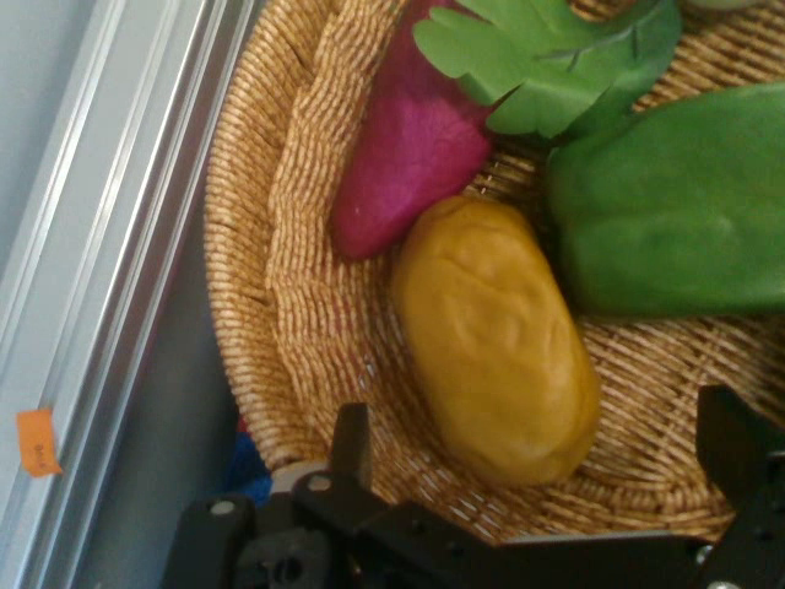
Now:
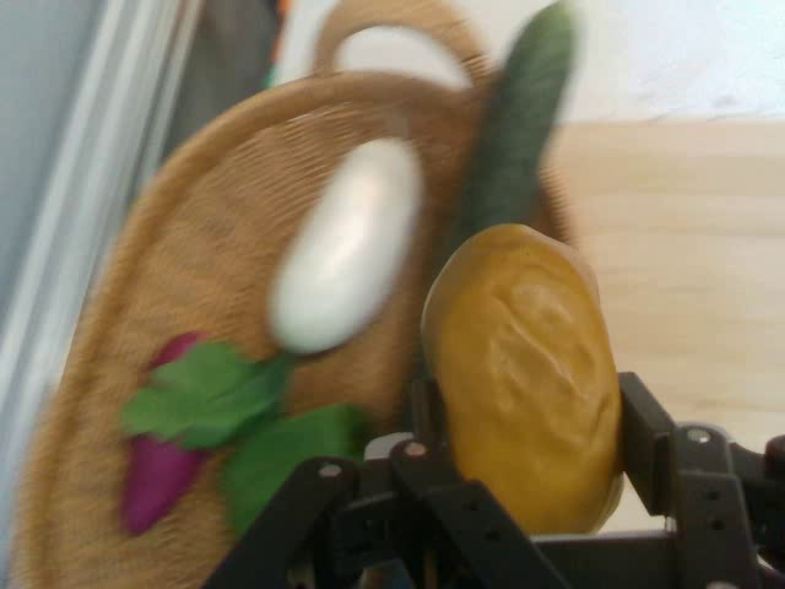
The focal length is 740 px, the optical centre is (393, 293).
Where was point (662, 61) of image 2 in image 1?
out of view
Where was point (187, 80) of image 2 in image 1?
out of view
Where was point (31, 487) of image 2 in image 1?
[235, 151]
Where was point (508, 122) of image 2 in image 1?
out of view
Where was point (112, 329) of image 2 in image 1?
out of view
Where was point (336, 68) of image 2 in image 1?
out of view
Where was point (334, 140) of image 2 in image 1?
out of view
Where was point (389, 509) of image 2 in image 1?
moved
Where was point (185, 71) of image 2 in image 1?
out of view
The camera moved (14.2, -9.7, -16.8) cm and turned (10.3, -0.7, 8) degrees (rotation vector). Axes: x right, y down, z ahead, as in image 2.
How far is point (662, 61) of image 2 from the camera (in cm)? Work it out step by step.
Same point in image 1: out of view, so can't triangulate
Depth by eye ≈ 46.6 cm
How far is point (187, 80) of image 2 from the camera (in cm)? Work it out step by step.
Same point in image 1: out of view, so can't triangulate
Depth by eye ≈ 63.9 cm
